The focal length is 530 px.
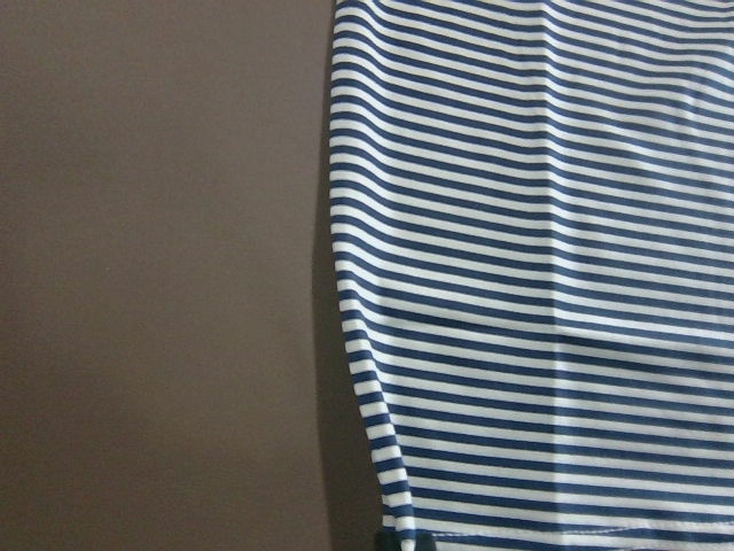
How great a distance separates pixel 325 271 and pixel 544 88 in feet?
0.371

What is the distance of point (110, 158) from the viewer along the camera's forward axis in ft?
0.568

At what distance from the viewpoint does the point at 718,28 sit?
23.1 cm

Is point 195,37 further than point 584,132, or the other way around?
point 584,132

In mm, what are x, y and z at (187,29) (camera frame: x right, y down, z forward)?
(-63, -87, 185)

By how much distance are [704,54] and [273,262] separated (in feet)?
0.668

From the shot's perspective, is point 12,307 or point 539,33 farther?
point 539,33

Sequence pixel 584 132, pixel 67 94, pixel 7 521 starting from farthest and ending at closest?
pixel 584 132
pixel 67 94
pixel 7 521

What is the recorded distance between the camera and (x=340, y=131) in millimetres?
188

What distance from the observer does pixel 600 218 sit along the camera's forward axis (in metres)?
0.204

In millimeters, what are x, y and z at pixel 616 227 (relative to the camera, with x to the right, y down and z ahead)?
(95, -19, 204)

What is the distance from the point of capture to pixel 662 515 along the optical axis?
18.6cm

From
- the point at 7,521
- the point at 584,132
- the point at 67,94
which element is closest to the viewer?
the point at 7,521

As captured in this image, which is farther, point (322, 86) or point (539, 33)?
point (539, 33)

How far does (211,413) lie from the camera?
0.542 ft

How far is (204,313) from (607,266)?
0.479ft

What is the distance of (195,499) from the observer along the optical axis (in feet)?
0.526

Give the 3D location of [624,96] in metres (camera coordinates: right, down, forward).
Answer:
(0.104, -0.074, 0.217)

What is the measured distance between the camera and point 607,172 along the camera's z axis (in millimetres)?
208

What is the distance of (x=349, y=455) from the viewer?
171 mm

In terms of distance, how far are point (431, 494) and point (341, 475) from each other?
0.030 meters

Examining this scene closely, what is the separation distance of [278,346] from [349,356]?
2.3cm

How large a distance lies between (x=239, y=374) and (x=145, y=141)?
0.083 metres
